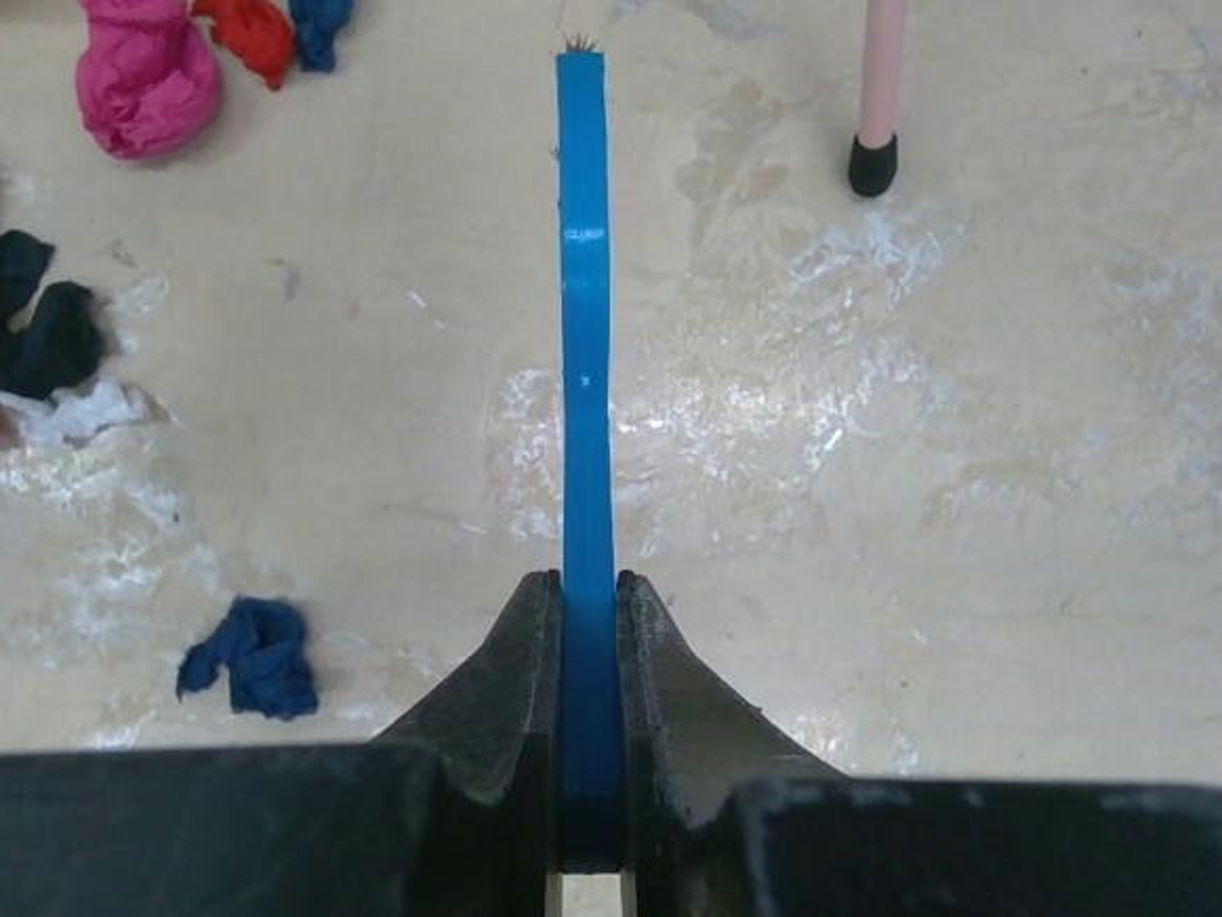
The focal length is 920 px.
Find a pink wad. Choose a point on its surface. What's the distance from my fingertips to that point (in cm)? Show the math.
Where the fingertips would meet: pixel (587, 645), depth ≈ 14.8 cm
Pink wad: pixel (146, 70), depth ≈ 35.5 cm
Forward = object depth - fingertip depth = 35.5 - 14.8 = 20.7 cm
Right of the fingertips ≈ -17.6 cm
Down from the fingertips ≈ -18.9 cm
Distance = √(forward² + right² + down²) = √(20.7² + (-17.6)² + (-18.9)²) = 33.1 cm
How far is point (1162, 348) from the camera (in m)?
0.396
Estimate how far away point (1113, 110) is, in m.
0.396
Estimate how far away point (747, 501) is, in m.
0.390
